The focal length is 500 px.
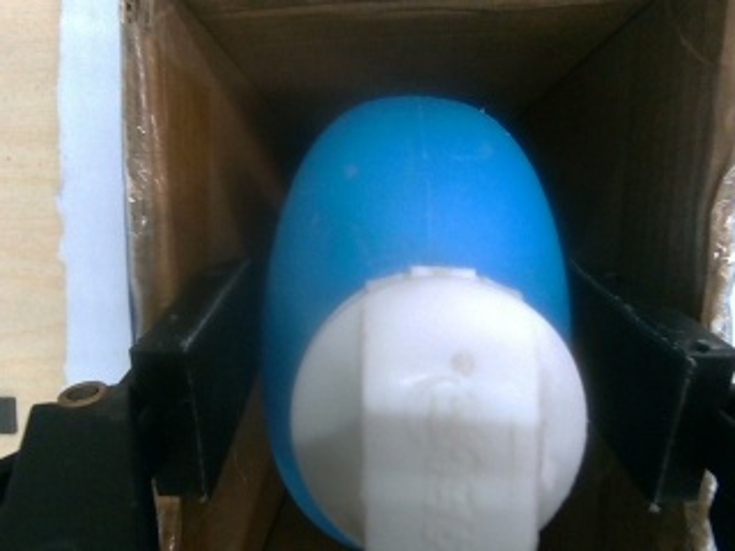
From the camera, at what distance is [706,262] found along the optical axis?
0.082 metres

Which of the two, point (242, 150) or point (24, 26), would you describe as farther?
point (24, 26)

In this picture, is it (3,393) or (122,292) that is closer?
(122,292)

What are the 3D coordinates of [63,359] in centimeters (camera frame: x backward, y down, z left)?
(-27.4, 4.7, 17.0)

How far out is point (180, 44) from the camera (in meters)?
0.089

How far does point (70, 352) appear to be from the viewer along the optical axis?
0.270 m

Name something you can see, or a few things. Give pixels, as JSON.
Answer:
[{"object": "blue bottle", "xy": [423, 230]}]

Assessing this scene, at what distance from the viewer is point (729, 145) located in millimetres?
79

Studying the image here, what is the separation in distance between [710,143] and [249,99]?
9.4cm

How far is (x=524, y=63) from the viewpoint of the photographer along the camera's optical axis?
0.112 m

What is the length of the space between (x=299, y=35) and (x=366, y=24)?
0.047 ft

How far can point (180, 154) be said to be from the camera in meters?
0.091

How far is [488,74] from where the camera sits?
123mm

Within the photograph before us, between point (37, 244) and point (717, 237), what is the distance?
30.6cm

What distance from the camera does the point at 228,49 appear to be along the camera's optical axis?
0.361 feet

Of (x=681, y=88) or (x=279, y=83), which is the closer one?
(x=681, y=88)

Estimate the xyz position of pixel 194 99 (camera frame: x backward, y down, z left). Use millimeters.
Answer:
(-96, -34, 34)

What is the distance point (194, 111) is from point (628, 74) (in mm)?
90
